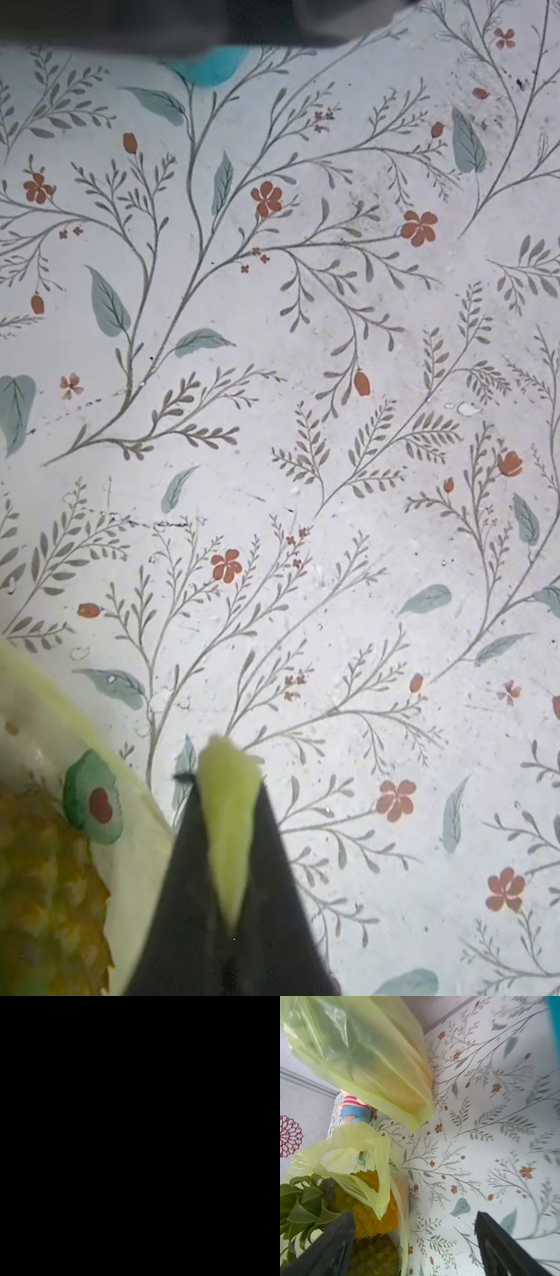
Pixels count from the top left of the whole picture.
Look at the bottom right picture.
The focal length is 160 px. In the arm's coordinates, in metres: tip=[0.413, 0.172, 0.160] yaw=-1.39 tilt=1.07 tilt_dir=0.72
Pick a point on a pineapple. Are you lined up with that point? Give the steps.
Pineapple: at (367, 1214)
Spot straight below the gripper: (497, 1213)
Gap right in the image ≈ -0.142 m
Gap up in the image ≈ -0.005 m
Image right, in the arm's axes = (cos(yaw), sin(yaw)) = (cos(-1.39), sin(-1.39)) = (0.180, -0.984)
Image up, in the arm's axes = (-sin(yaw), cos(yaw)) = (0.984, 0.180)
Move = gap right × image right + gap up × image up = -0.142 × (0.180, -0.984) + (-0.005) × (0.984, 0.180) = (-0.030, 0.139) m
Target = tip + move = (0.413, 0.172) + (-0.030, 0.139) = (0.383, 0.311) m
Length of the move = √((-0.030)² + 0.139²) = 0.142 m
Lined up (within 0.02 m)? 0.142 ≥ 0.02, so no
